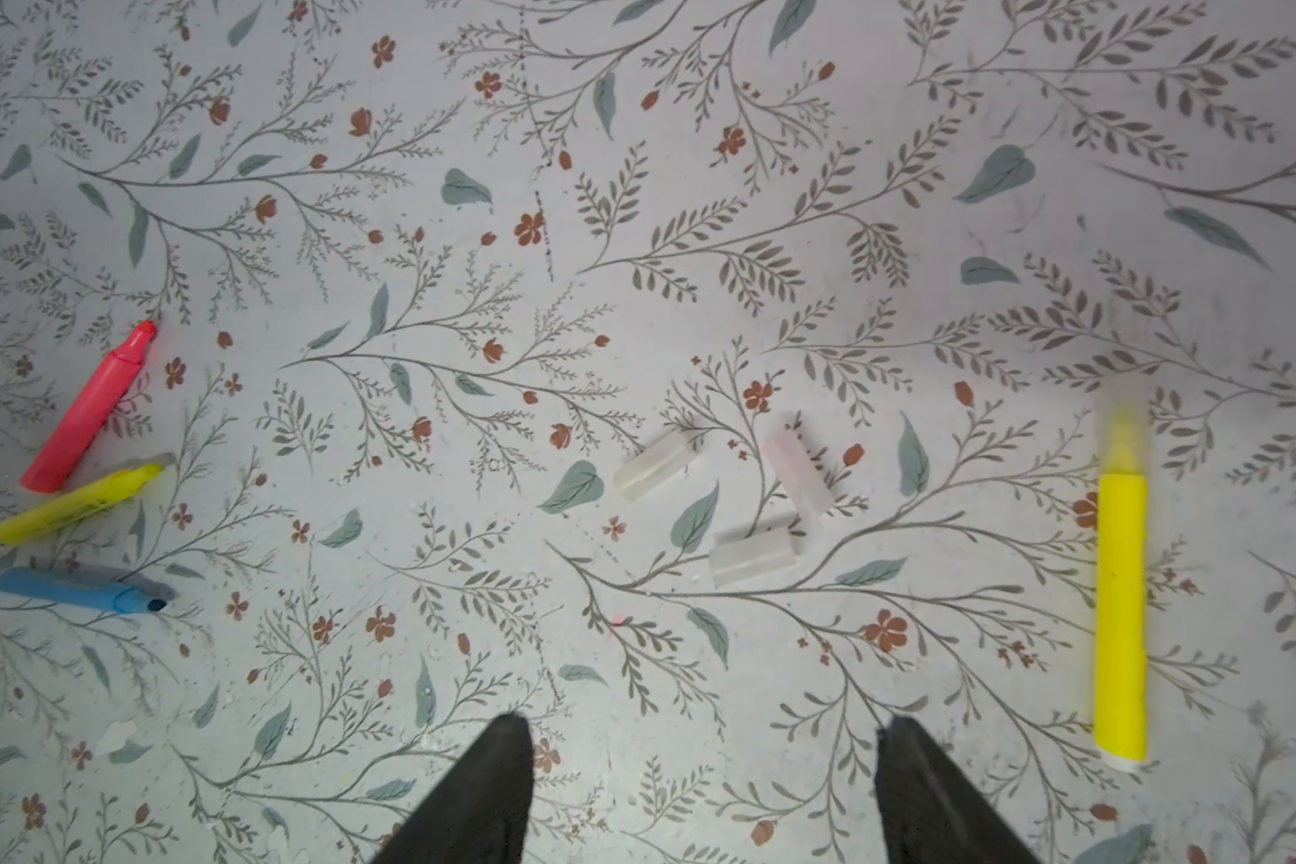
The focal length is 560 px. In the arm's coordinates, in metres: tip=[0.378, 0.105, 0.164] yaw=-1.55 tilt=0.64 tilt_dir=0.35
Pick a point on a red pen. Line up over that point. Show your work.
Red pen: at (82, 421)
Spot straight below the gripper: (782, 603)
Offset right in the picture ≈ -0.403 m
Offset up in the picture ≈ 0.088 m
Picture right, in the arm's axes = (cos(yaw), sin(yaw)) = (cos(-1.55), sin(-1.55)) = (0.021, -1.000)
Picture up, in the arm's axes = (-sin(yaw), cos(yaw)) = (1.000, 0.021)
Move = offset right · picture right + offset up · picture up = -0.403 · (0.021, -1.000) + 0.088 · (1.000, 0.021) = (0.080, 0.405) m
New position = tip + move = (0.378, 0.105) + (0.080, 0.405) = (0.458, 0.510) m
Length of the move = √(0.080² + 0.405²) = 0.413 m
Lined up before the move (within 0.02 m)? 0.413 ≥ 0.02, so no
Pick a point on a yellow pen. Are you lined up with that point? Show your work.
Yellow pen: at (115, 488)
Spot straight below the gripper: (782, 603)
Offset right in the picture ≈ -0.372 m
Offset up in the picture ≈ 0.052 m
Picture right, in the arm's axes = (cos(yaw), sin(yaw)) = (cos(-1.55), sin(-1.55)) = (0.021, -1.000)
Picture up, in the arm's axes = (-sin(yaw), cos(yaw)) = (1.000, 0.021)
Move = offset right · picture right + offset up · picture up = -0.372 · (0.021, -1.000) + 0.052 · (1.000, 0.021) = (0.044, 0.373) m
New position = tip + move = (0.378, 0.105) + (0.044, 0.373) = (0.422, 0.478) m
Length of the move = √(0.044² + 0.373²) = 0.376 m
Lined up (within 0.02 m)? 0.376 ≥ 0.02, so no
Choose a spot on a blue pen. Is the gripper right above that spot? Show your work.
Blue pen: at (115, 598)
Spot straight below the gripper: (782, 603)
Offset right in the picture ≈ -0.363 m
Offset up in the picture ≈ -0.004 m
Picture right, in the arm's axes = (cos(yaw), sin(yaw)) = (cos(-1.55), sin(-1.55)) = (0.021, -1.000)
Picture up, in the arm's axes = (-sin(yaw), cos(yaw)) = (1.000, 0.021)
Move = offset right · picture right + offset up · picture up = -0.363 · (0.021, -1.000) + (-0.004) · (1.000, 0.021) = (-0.012, 0.363) m
New position = tip + move = (0.378, 0.105) + (-0.012, 0.363) = (0.366, 0.468) m
Length of the move = √((-0.012)² + 0.363²) = 0.363 m
Lined up (within 0.02 m)? 0.363 ≥ 0.02, so no
